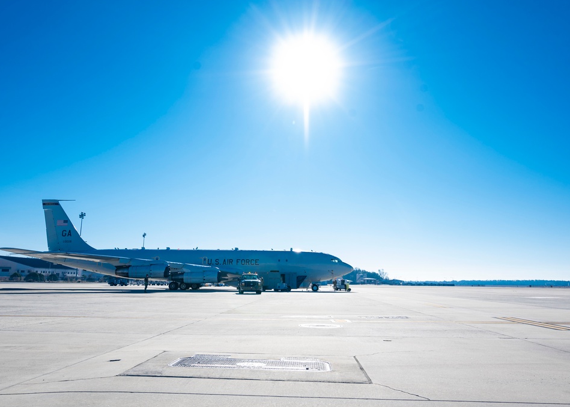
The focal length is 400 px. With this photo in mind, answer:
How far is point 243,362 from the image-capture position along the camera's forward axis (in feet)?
23.9

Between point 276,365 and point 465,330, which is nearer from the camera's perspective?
point 276,365

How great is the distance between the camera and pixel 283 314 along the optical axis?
57.2 ft

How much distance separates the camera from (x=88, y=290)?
4468cm

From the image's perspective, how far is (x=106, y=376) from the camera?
6.18 meters

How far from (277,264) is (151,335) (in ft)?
131

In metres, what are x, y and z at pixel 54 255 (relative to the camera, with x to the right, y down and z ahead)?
(-22.98, 5.25, 39.70)

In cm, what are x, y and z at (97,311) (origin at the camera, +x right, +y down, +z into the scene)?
(-826, 475, 1755)

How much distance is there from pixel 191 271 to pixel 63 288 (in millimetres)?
17666

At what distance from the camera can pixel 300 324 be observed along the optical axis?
13754 millimetres

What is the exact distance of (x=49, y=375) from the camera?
6.26m

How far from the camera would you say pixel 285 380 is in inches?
239

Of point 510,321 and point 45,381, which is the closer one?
point 45,381

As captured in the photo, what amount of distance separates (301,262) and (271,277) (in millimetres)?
4442

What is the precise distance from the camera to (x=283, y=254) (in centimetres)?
5073

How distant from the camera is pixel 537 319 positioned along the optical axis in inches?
660

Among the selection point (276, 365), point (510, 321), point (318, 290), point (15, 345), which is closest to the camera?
point (276, 365)

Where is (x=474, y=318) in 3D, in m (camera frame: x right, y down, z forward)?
(7.94, 4.85, 16.81)

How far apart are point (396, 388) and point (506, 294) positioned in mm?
51084

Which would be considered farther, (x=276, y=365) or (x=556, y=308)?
(x=556, y=308)

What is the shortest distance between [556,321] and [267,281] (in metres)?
35.4

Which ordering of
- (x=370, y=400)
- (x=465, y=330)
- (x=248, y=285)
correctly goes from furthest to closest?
(x=248, y=285), (x=465, y=330), (x=370, y=400)

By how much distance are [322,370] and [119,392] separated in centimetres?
326
